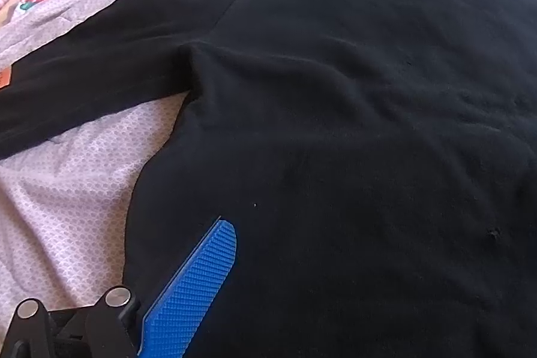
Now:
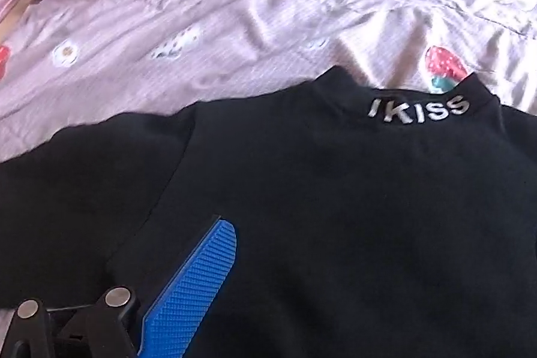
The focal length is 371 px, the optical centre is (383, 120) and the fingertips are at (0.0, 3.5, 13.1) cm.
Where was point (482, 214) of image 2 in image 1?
[488, 14]
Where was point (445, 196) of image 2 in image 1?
[456, 1]
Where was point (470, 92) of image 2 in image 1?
out of view
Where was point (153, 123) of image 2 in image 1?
out of view
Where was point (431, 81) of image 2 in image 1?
out of view
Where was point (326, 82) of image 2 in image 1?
out of view
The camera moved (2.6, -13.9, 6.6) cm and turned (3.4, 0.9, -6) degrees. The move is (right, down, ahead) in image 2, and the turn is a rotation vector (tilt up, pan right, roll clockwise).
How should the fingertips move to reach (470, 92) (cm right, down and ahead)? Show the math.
In image 1: out of view, so can't triangulate
Depth by eye ≈ 34.0 cm
Right of the camera ≈ 8.2 cm
Down from the camera ≈ -2.7 cm
From the fingertips = (right, down, depth) − fingertips = (8.2, -2.7, 34.0) − (0.0, 3.5, 13.1) = (8.2, -6.2, 20.9) cm
If I closed now, would that point be between the fingertips? no
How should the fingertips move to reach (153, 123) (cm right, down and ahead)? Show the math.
In image 1: out of view, so can't triangulate
Depth by eye ≈ 25.2 cm
Right of the camera ≈ -18.2 cm
Down from the camera ≈ 0.2 cm
From the fingertips = (right, down, depth) − fingertips = (-18.2, 0.2, 25.2) − (0.0, 3.5, 13.1) = (-18.2, -3.3, 12.1) cm
If I closed now, would that point be between the fingertips? no
